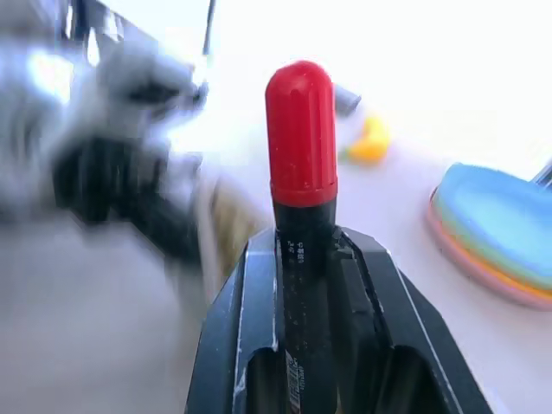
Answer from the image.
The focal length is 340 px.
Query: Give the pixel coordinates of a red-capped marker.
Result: [300, 164]
